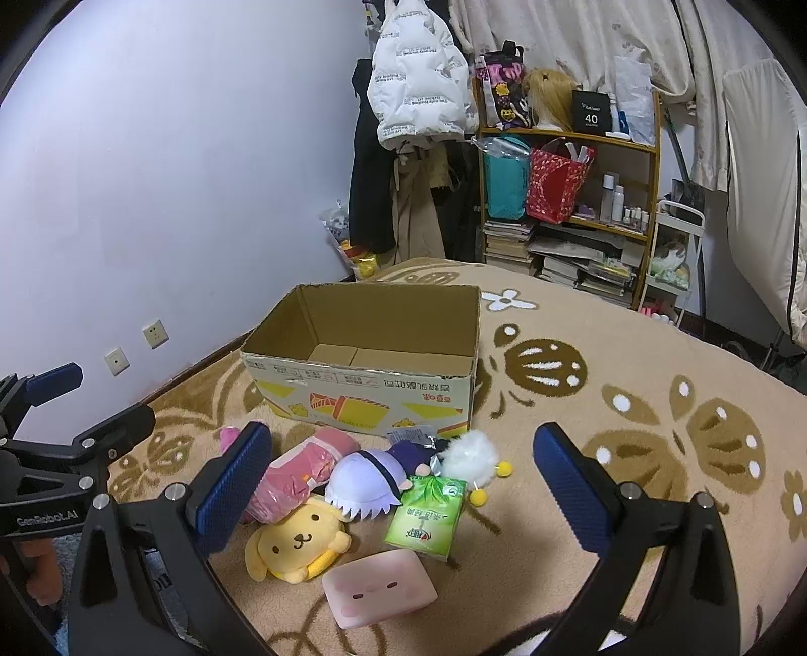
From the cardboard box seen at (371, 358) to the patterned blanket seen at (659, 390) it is 415 mm.
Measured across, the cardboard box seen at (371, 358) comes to 179 mm.
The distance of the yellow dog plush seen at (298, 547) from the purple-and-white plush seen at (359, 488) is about 76 mm.
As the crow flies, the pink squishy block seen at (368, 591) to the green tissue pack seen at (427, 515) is 84 mm.
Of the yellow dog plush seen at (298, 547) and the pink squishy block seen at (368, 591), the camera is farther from the yellow dog plush.
